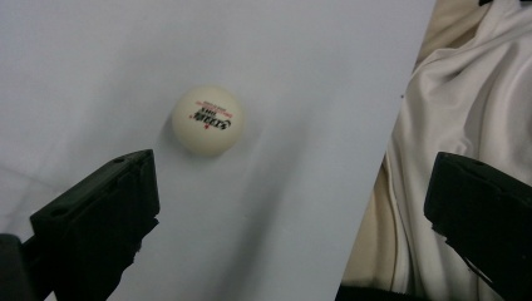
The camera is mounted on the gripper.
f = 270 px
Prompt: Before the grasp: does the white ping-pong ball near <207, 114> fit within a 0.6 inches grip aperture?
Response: no

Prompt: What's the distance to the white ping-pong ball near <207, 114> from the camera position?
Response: 139 millimetres

